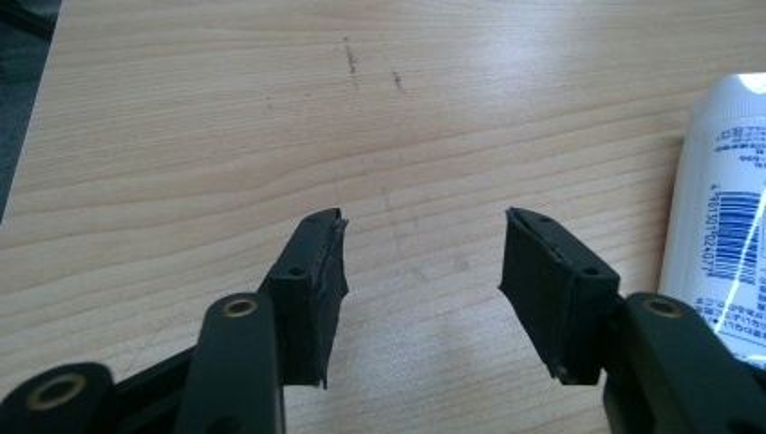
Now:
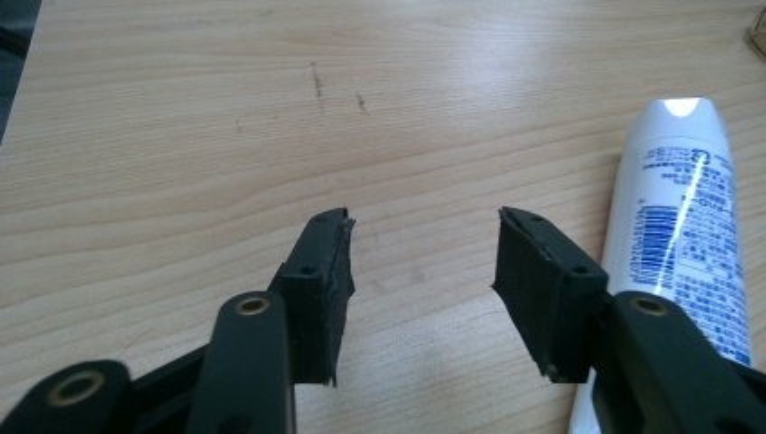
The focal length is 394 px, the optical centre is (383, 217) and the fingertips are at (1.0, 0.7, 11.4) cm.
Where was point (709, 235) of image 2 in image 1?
out of view
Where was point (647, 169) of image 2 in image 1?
[721, 151]
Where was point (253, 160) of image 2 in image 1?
[285, 138]
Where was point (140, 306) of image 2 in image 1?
[170, 289]
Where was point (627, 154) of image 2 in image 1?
[693, 136]
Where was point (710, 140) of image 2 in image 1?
out of view
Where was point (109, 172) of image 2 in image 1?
[137, 150]
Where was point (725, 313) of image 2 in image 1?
out of view
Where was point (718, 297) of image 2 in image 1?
out of view
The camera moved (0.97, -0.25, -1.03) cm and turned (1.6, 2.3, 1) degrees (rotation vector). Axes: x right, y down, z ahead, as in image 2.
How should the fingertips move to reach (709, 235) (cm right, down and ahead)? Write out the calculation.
In image 1: out of view, so can't triangulate
Depth by eye ≈ 13.8 cm
Right of the camera ≈ 11.6 cm
Down from the camera ≈ 0.7 cm
Offset = (right, down, depth) − fingertips = (11.6, 0.7, 13.8) − (1.0, 0.7, 11.4) = (10.6, 0.0, 2.4) cm
Between the fingers? no
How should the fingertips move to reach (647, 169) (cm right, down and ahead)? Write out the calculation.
In image 1: (721, 151)
Lens distortion: small
With the camera's turn undone = (721, 151) rotated by (-1.6, -2.3, -1) degrees = (692, 159)
Disparity in x = 692 − 647 = 45 px
Pixels from centre = 692 − 383 = 309 px
Depth = (focal length × move right − pixels from centre × move ahead) / disparity = (394 × 0.97 − 309 × (-1.03)) / 45 = (382.18 − (-318.27)) / 45 = 700.45 / 45 = 15.6 cm
Right of the camera = (x − centre x) × depth / focal length = (647 − 383) × 15.6 / 394 = 10.5 cm
Down from the camera = (y − centre y) × depth / focal length = (169 − 217) × 15.6 / 394 = -1.9 cm
Offset = (right, down, depth) − fingertips = (10.5, -1.9, 15.6) − (1.0, 0.7, 11.4) = (9.5, -2.6, 4.2) cm
Between the fingers? no
